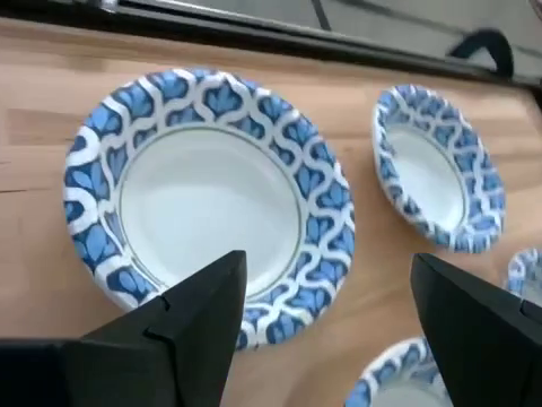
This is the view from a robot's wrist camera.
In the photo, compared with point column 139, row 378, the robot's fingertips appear higher.
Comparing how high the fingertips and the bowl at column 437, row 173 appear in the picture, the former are lower.
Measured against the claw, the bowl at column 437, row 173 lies right.
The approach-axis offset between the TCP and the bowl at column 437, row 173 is 12 inches.
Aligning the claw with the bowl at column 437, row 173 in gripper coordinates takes 6 inches right and 2 inches down.
